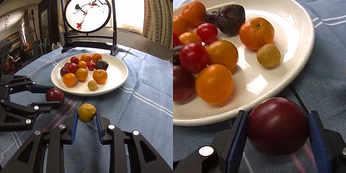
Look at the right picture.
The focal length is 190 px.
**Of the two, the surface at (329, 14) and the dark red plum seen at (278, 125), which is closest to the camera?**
The dark red plum seen at (278, 125).

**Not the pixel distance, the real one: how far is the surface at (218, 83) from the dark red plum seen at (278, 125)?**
8.8 centimeters.

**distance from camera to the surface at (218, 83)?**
17.4 centimeters.

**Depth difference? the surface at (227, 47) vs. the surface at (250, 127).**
8.6 centimeters.

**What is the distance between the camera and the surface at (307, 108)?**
18.1 centimeters.

